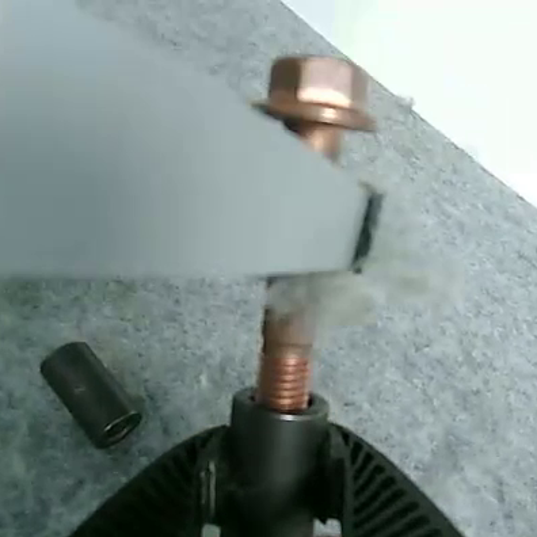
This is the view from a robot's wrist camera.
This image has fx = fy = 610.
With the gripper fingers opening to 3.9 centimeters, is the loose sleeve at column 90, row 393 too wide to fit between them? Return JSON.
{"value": false}

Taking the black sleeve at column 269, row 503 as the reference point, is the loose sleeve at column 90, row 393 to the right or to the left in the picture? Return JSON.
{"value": "left"}

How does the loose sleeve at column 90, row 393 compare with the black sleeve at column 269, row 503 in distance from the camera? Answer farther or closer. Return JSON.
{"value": "farther"}

